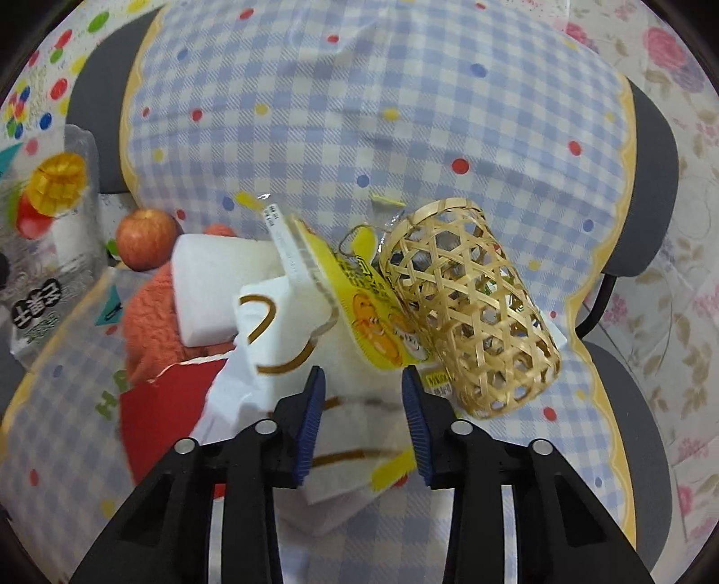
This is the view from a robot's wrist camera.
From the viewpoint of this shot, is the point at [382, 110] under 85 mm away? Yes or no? no
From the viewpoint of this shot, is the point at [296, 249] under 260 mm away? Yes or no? yes
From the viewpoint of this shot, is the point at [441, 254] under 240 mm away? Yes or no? yes
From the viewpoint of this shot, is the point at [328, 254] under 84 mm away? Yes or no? no
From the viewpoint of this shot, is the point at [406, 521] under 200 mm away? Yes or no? yes
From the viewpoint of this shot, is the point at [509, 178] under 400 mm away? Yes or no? yes
